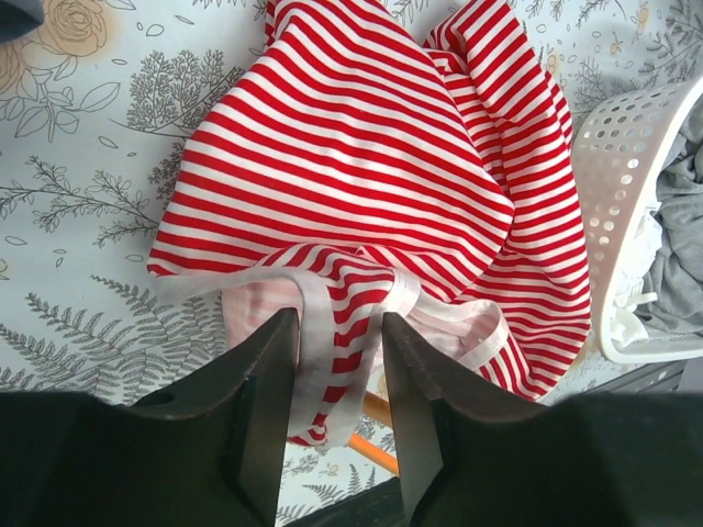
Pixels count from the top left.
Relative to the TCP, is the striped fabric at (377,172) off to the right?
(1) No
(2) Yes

(2) Yes

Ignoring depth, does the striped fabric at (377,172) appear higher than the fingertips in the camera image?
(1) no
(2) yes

(2) yes

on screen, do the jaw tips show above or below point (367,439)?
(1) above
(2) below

(1) above

